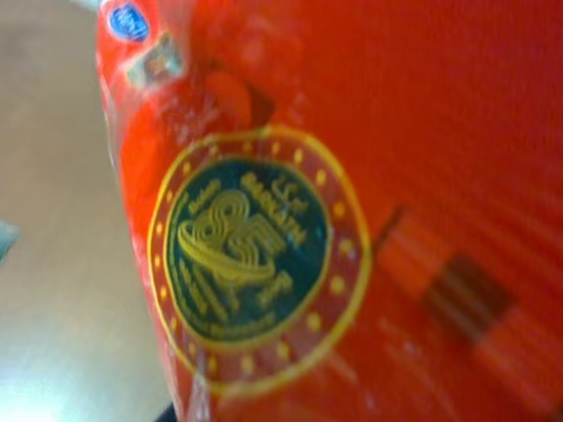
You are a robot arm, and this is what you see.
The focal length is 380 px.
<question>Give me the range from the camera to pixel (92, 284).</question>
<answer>35.2 centimeters</answer>
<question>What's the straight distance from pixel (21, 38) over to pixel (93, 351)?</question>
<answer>32.7 centimeters</answer>
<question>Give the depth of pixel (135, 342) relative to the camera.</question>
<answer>35.1 centimeters</answer>
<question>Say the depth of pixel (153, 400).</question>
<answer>34.3 centimeters</answer>
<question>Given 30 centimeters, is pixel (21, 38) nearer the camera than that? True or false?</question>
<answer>false</answer>
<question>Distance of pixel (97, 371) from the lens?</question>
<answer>33.7 centimeters</answer>
